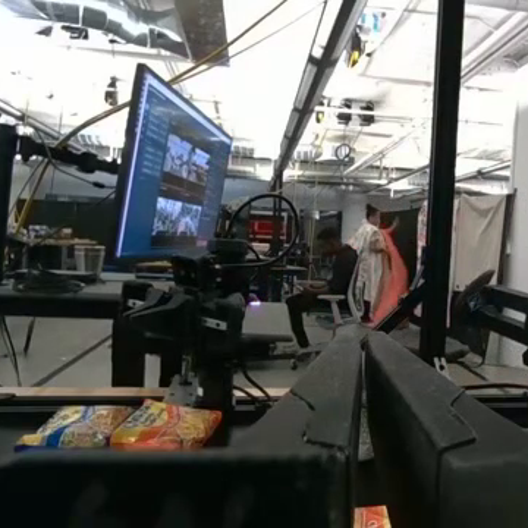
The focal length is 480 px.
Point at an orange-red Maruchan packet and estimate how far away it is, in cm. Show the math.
Pixel: (166, 427)
Opposite edges: (121, 425), (216, 425)
Apparent size = 216 - 121 = 95 px
True size ≈ 12.6 cm
Distance from the camera = focal length · true size / apparent size = 480 · 12.6 / 95 = 63.7 cm
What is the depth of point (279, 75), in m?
4.456
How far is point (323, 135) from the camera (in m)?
5.495
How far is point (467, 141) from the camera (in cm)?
508.4
